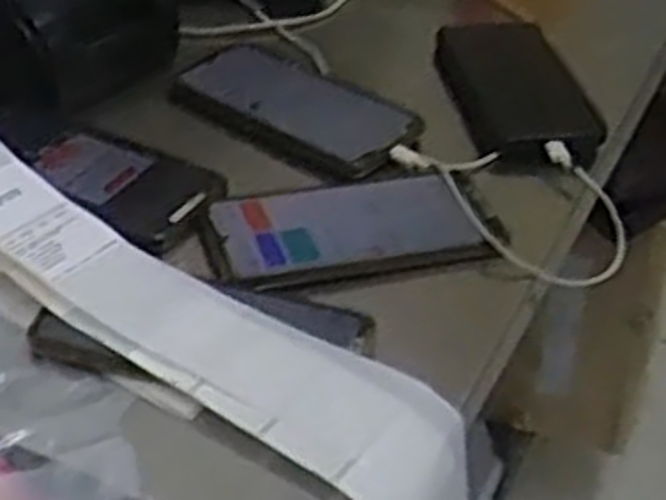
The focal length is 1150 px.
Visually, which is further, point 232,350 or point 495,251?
point 495,251

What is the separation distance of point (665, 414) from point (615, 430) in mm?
265

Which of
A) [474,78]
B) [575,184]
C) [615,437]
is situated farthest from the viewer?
[615,437]

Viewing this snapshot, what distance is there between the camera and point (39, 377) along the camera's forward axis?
0.585 meters

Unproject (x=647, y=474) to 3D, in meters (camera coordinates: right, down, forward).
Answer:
(0.411, 0.295, 1.537)

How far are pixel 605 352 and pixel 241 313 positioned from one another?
0.776 m

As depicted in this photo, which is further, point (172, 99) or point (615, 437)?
point (615, 437)

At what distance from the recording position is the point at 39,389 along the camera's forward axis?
0.579m

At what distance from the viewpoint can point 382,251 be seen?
651mm

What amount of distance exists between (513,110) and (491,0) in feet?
0.591

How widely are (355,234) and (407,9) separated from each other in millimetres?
393

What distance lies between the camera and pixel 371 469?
0.533 meters

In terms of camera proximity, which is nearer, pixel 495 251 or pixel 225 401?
pixel 225 401

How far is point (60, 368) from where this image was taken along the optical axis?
586 millimetres

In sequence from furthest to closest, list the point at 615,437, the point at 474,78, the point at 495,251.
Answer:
the point at 615,437 → the point at 474,78 → the point at 495,251

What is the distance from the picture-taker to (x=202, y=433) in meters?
0.558

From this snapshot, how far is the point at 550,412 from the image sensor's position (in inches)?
54.12

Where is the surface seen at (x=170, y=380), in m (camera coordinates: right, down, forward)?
(-0.082, 0.066, 0.570)

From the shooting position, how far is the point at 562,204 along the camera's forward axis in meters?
0.743

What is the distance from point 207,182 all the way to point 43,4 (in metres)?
0.175

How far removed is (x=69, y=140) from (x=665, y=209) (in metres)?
0.818

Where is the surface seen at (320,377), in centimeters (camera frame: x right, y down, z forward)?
(-0.6, 6.3, 57.1)

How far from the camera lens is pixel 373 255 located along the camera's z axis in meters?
0.649
